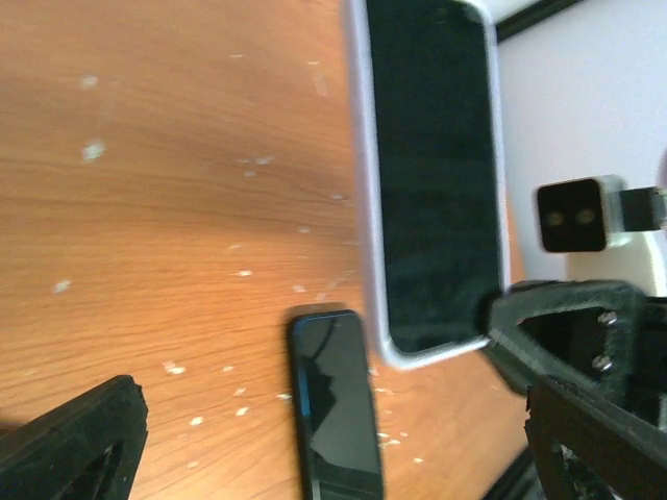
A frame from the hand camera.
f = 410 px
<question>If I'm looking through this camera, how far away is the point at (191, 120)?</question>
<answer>~0.255 meters</answer>
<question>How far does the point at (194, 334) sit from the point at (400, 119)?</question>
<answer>~0.160 meters</answer>
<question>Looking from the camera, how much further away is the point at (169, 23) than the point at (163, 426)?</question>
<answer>~0.051 meters</answer>
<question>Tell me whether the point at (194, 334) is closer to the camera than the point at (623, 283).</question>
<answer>no</answer>
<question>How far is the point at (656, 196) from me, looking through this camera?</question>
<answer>~0.211 meters</answer>
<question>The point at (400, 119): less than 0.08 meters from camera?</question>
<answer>no</answer>
